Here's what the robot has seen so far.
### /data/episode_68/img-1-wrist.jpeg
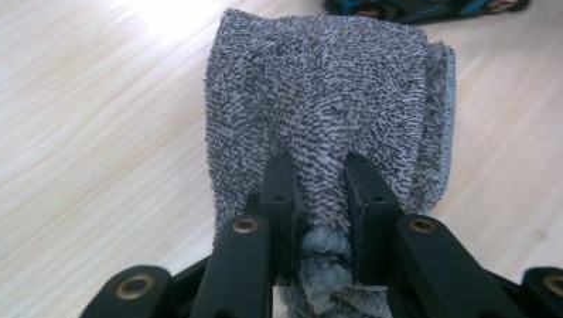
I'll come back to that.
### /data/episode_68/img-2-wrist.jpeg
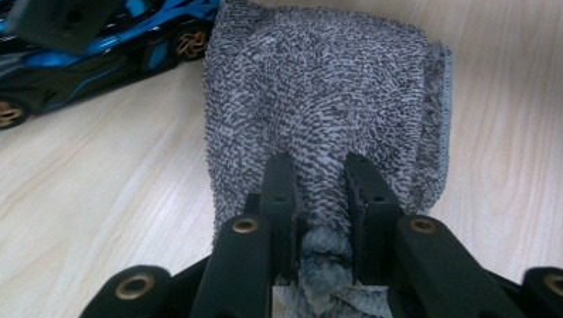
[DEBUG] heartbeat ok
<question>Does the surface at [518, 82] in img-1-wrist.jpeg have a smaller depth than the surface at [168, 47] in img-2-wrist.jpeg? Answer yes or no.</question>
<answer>No</answer>
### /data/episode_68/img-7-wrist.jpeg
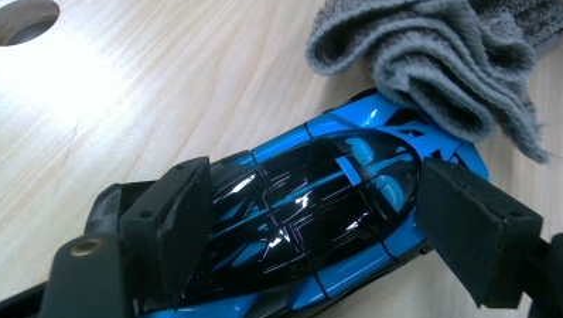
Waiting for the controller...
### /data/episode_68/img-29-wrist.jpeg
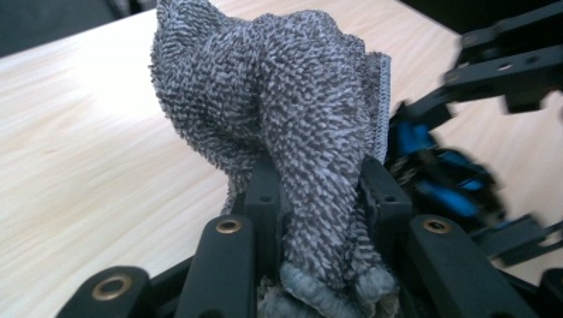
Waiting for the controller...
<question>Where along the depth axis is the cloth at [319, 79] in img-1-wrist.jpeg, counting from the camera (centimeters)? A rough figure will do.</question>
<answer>Roughly 11 centimeters</answer>
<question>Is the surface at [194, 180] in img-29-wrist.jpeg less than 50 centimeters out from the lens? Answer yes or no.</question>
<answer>Yes</answer>
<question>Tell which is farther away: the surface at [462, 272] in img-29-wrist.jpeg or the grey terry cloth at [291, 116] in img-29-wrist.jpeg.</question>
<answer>The grey terry cloth at [291, 116] in img-29-wrist.jpeg</answer>
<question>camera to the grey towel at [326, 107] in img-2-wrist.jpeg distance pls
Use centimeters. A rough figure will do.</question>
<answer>Roughly 10 centimeters</answer>
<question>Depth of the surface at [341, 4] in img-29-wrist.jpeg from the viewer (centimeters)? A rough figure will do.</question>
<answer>Roughly 43 centimeters</answer>
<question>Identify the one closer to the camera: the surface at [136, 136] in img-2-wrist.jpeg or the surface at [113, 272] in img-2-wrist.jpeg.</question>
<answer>The surface at [113, 272] in img-2-wrist.jpeg</answer>
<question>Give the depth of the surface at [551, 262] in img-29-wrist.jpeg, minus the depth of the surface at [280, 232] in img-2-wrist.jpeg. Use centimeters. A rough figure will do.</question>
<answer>17 centimeters</answer>
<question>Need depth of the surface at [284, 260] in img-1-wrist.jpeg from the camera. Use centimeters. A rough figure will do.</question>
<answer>Roughly 8 centimeters</answer>
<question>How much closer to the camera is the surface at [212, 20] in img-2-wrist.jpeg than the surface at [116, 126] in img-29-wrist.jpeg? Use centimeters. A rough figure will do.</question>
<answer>11 centimeters</answer>
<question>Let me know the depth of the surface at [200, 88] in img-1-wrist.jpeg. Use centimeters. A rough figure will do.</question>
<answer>Roughly 19 centimeters</answer>
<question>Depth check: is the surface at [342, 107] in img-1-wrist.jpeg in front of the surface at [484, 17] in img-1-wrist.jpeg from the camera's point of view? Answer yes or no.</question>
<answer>Yes</answer>
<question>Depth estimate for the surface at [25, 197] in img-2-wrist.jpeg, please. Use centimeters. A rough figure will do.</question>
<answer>Roughly 13 centimeters</answer>
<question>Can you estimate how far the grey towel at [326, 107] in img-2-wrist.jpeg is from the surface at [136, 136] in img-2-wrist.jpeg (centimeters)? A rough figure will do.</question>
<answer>Roughly 9 centimeters</answer>
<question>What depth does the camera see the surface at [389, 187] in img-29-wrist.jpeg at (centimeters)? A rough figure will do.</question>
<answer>Roughly 8 centimeters</answer>
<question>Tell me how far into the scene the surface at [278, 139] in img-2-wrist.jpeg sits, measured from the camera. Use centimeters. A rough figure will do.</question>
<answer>Roughly 11 centimeters</answer>
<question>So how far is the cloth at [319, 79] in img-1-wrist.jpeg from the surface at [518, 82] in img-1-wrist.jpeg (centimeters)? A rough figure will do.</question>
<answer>Roughly 15 centimeters</answer>
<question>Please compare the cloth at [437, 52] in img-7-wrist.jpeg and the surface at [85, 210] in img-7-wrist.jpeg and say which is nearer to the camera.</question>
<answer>The cloth at [437, 52] in img-7-wrist.jpeg</answer>
